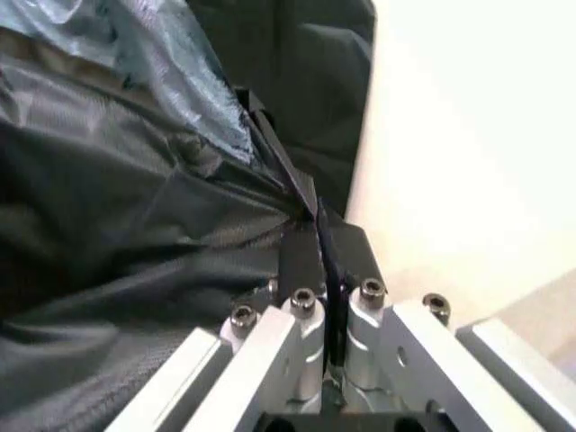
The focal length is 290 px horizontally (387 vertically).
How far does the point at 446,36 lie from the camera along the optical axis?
0.934ft

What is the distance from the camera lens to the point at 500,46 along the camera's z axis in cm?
27.3

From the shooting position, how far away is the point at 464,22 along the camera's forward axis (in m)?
0.275

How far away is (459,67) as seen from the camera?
0.289 m

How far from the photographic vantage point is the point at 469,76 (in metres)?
0.289

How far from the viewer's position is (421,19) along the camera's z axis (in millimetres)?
286

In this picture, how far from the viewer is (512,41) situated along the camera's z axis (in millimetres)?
268

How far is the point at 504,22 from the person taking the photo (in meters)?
0.266

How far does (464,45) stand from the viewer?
0.928 ft
